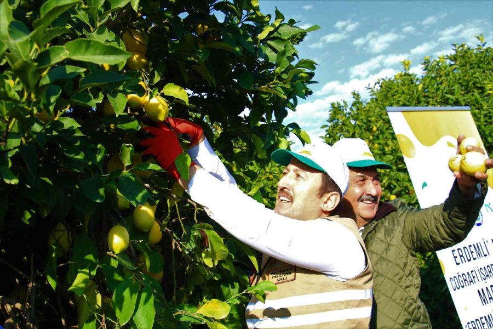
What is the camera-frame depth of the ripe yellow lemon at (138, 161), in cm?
137.7
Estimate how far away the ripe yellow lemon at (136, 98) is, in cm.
136.2
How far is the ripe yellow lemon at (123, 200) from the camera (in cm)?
130.7
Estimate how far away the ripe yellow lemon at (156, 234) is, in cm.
143.6
